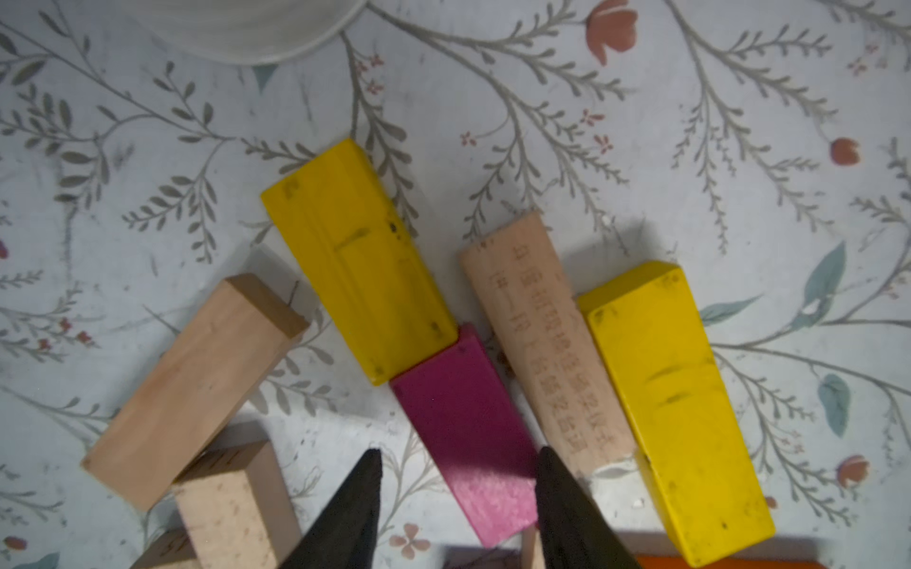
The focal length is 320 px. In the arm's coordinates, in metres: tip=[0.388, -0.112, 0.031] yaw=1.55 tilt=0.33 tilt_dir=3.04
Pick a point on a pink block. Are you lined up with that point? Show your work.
Pink block: at (453, 398)
Going straight down, the gripper lands at: (455, 459)
Gap right in the picture: about 0.000 m
Gap up in the picture: about 0.018 m
Picture right, in the arm's axes = (cos(yaw), sin(yaw)) = (cos(1.55), sin(1.55)) = (0.021, 1.000)
Picture up, in the arm's axes = (-sin(yaw), cos(yaw)) = (-1.000, 0.021)
Move = gap right * picture right + gap up * picture up = 0.000 * (0.021, 1.000) + 0.018 * (-1.000, 0.021) = (-0.018, 0.000) m
Target = tip + move = (0.388, -0.112) + (-0.018, 0.000) = (0.370, -0.112) m
Distance to move = sqrt((-0.018)^2 + 0.000^2) = 0.018 m
Lined up (within 0.02 m)? 0.018 < 0.02, so yes
